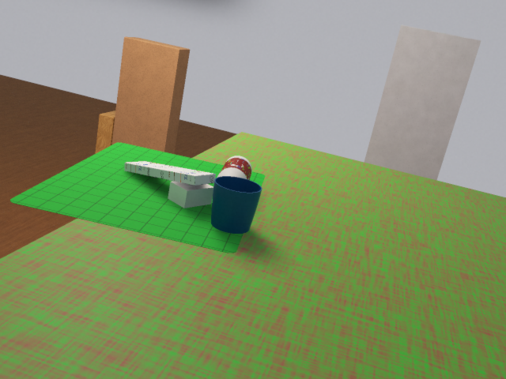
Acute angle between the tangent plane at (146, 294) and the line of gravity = 90 deg
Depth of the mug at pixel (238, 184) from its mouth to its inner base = 6.4 cm
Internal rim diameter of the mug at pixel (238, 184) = 7.4 cm
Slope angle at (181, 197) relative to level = 90 deg
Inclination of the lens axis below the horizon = 18 deg
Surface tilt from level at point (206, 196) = 90 deg
